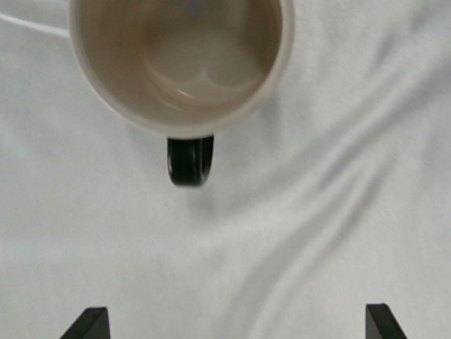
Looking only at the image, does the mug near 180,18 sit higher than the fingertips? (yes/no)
Yes.
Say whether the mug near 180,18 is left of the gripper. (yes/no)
Yes.
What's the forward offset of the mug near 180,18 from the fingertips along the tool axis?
Approximately 103 mm.
